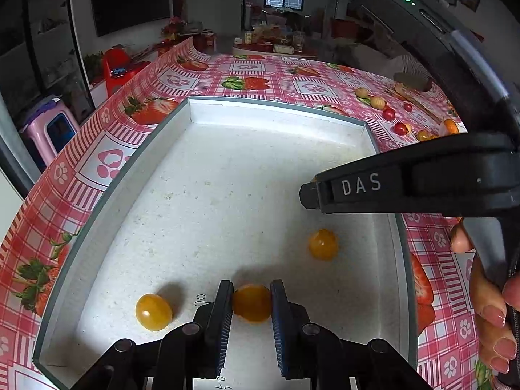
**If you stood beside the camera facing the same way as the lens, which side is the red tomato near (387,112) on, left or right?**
right

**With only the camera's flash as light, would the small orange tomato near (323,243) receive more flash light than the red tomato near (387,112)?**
yes

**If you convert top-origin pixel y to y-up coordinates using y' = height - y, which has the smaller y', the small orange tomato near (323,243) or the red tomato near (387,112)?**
the small orange tomato

